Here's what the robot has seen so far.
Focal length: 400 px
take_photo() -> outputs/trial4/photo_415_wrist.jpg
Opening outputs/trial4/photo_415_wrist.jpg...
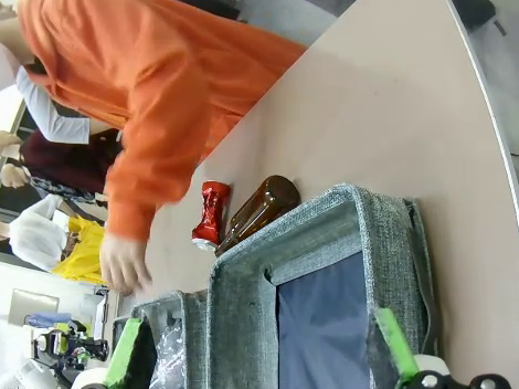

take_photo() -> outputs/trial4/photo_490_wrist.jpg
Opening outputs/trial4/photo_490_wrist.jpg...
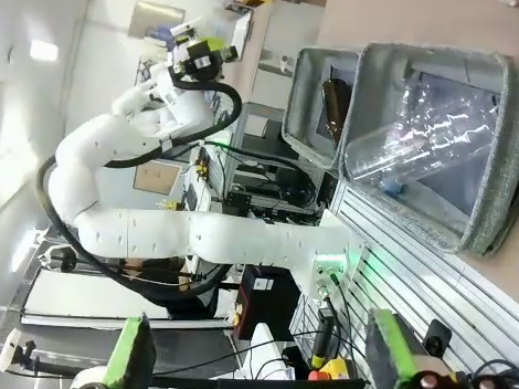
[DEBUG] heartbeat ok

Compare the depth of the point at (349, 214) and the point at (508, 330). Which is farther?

the point at (349, 214)

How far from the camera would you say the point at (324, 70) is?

approximately 0.889 m

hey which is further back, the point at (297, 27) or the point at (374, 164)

the point at (297, 27)

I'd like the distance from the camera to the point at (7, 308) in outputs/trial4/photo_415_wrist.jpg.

approximately 5.115 m

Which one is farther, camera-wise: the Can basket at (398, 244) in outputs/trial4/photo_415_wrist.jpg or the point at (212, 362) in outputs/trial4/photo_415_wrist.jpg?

the point at (212, 362) in outputs/trial4/photo_415_wrist.jpg

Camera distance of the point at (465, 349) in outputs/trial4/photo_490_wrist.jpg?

approximately 0.572 m

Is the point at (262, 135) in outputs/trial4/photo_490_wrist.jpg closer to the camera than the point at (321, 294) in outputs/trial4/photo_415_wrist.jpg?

no

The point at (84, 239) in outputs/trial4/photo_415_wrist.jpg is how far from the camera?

approximately 2.525 m

